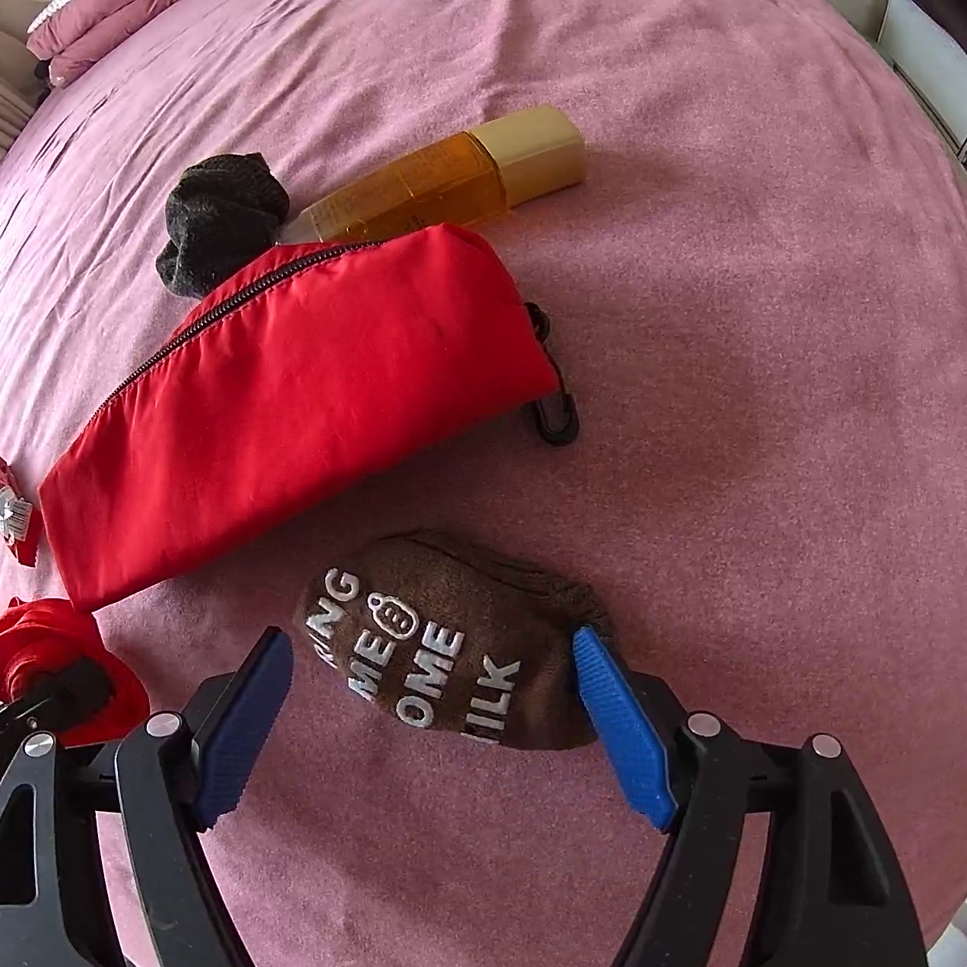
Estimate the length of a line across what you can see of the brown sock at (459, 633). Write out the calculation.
Real span ≈ 5.1 cm
Edges: (427, 727), (489, 551)
Span in pixels = √((489 − 427)² + (727 − 551)²) = 187 px
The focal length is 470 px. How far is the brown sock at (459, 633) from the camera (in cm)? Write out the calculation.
Depth = focal length × real span / span in pixels = 470 × 5.1 / 187 = 12.8 cm
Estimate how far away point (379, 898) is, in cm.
13.3
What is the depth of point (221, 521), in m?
0.116
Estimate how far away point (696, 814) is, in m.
0.050
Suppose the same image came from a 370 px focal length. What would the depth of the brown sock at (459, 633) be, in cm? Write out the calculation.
Depth = focal length × real span / span in pixels = 370 × 5.1 / 187 = 10.1 cm
